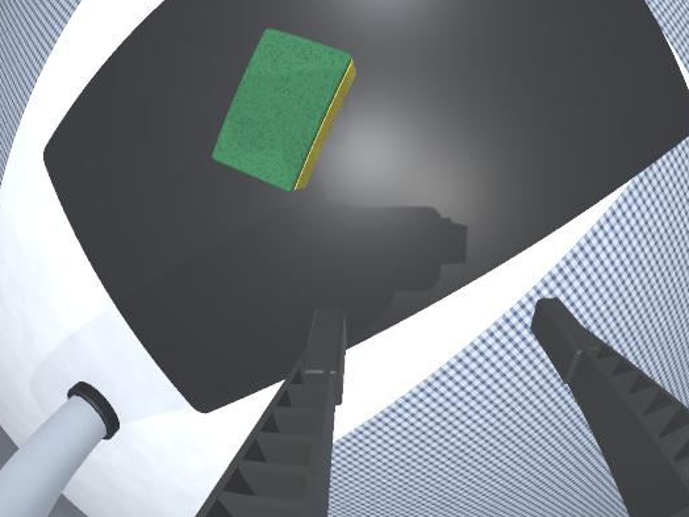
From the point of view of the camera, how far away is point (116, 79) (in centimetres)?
23.1

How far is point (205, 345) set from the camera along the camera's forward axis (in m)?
0.29

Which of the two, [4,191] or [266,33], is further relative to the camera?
[4,191]

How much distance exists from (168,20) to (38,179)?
0.24 meters

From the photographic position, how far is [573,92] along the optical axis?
0.19 m

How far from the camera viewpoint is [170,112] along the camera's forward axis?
0.772 feet

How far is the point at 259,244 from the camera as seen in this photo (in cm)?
25.6

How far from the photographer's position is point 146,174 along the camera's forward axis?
0.25 metres

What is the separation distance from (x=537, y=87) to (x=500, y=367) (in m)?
1.14

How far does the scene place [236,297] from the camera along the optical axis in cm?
27.2

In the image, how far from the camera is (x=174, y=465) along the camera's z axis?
364 millimetres

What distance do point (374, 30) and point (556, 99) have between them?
5.76 inches

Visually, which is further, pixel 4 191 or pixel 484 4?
pixel 4 191

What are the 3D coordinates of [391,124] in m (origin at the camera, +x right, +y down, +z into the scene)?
(0.032, -0.094, 0.221)

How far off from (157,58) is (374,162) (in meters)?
0.21

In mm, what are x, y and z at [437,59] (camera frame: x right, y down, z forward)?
(64, -142, 203)

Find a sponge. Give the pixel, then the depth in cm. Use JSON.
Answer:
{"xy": [284, 109], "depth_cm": 18.9}
